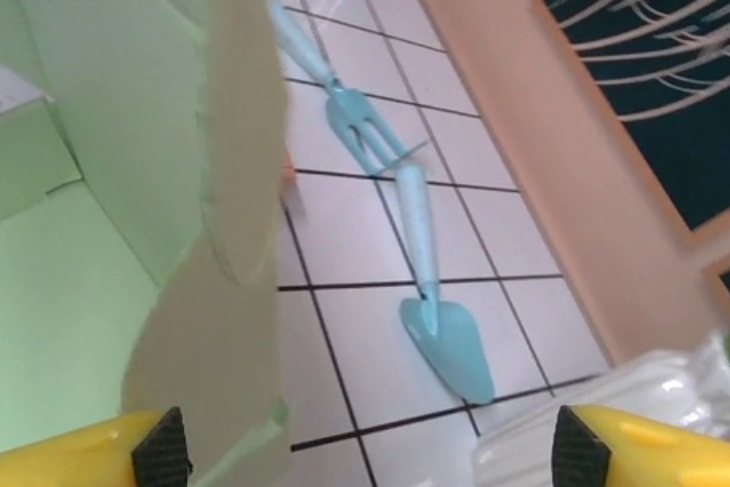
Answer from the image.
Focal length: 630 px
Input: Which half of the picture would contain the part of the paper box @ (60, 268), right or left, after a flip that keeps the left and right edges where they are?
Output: Left.
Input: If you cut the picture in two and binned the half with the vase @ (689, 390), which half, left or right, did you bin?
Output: Right.
